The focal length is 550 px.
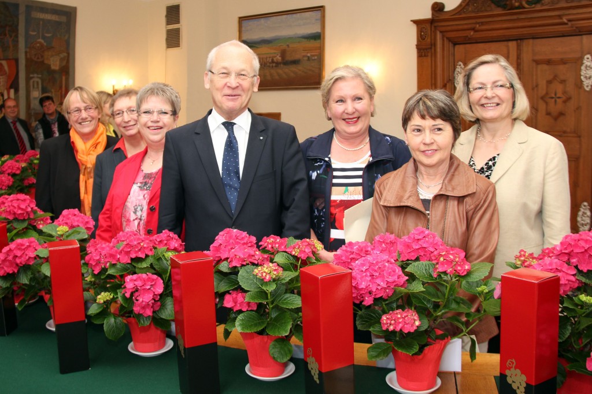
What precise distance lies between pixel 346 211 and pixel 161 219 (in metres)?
0.84

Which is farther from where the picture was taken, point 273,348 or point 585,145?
point 585,145

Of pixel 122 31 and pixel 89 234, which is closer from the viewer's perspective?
pixel 89 234

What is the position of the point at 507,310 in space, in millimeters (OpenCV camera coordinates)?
(478, 257, 1246)

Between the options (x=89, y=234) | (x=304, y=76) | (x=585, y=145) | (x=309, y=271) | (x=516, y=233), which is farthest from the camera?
(x=304, y=76)

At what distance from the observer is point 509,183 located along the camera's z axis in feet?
8.30

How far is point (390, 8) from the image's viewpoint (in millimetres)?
7656

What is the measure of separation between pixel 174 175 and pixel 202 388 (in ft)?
3.99

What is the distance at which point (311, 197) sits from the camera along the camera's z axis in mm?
2691

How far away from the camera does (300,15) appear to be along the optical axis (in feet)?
27.7

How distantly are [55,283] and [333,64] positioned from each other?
7074mm

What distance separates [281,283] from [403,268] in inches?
13.6

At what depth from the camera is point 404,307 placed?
57.4 inches

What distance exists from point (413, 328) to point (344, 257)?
29 cm

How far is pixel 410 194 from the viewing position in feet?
7.20

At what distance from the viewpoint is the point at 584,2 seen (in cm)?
636

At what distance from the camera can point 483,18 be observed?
699cm

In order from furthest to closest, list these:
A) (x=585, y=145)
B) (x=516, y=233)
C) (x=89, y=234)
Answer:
(x=585, y=145) > (x=516, y=233) > (x=89, y=234)

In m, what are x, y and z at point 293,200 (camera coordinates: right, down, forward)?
(-0.01, 0.01, 2.53)

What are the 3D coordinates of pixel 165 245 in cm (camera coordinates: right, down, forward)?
(-42, 15, 176)

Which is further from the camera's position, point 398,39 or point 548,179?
point 398,39

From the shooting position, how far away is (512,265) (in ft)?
5.23

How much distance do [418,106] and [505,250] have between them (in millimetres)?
823
